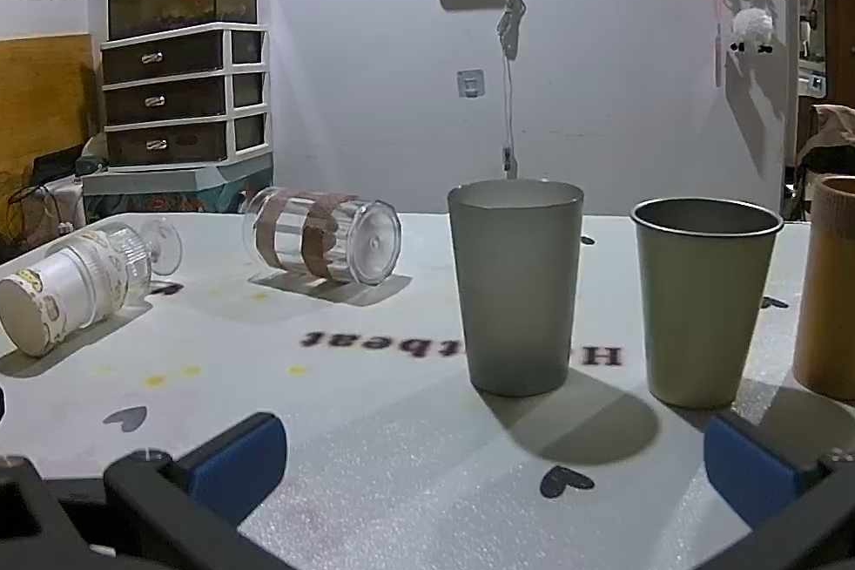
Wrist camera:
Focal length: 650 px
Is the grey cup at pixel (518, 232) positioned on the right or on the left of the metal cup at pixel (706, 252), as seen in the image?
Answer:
left
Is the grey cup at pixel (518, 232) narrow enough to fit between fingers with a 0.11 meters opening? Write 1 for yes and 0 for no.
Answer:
1
